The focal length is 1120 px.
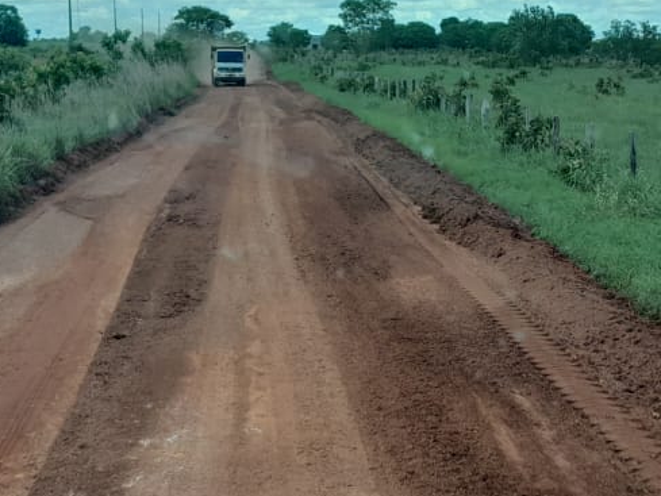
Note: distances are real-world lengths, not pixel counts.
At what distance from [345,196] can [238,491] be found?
1110 centimetres

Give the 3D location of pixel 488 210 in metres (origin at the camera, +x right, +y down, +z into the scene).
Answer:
(2.10, -0.51, 14.86)

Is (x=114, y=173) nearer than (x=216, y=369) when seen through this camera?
No

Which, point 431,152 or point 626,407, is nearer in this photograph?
point 626,407

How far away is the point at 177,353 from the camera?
818 cm

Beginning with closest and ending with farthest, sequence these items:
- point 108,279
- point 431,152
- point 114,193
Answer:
point 108,279 → point 114,193 → point 431,152

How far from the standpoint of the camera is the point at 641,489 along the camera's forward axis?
5718 mm

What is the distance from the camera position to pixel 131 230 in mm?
13484

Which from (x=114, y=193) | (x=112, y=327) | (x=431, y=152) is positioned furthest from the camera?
(x=431, y=152)

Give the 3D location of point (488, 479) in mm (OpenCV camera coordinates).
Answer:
(813, 1187, 5818)

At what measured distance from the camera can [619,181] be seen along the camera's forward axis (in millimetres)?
15447

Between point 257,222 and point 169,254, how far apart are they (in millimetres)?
2377

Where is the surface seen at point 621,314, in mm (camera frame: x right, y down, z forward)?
(2402, 545, 9291)

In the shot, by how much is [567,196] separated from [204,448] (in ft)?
33.9

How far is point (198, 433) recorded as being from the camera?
21.4ft

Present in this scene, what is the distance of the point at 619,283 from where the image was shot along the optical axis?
10.3 metres

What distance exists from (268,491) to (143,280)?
17.3 ft

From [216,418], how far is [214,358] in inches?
51.7

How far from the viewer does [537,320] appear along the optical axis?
361 inches

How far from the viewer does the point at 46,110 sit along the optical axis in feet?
84.0

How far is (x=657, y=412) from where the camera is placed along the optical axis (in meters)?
6.93

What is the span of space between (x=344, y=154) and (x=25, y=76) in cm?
1024

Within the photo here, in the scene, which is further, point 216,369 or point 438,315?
point 438,315
